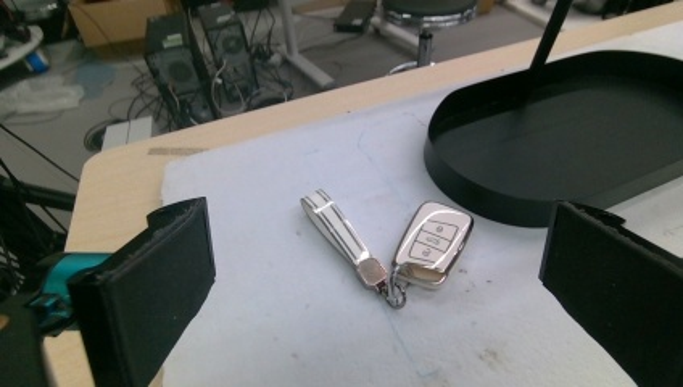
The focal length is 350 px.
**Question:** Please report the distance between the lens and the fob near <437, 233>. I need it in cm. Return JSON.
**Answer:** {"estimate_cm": 24.0}

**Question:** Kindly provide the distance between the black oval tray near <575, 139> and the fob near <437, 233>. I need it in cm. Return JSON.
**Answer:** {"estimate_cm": 18.8}

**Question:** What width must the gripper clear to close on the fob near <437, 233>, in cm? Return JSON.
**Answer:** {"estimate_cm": 3.8}

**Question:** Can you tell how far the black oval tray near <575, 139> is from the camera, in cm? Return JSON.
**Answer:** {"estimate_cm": 32.1}

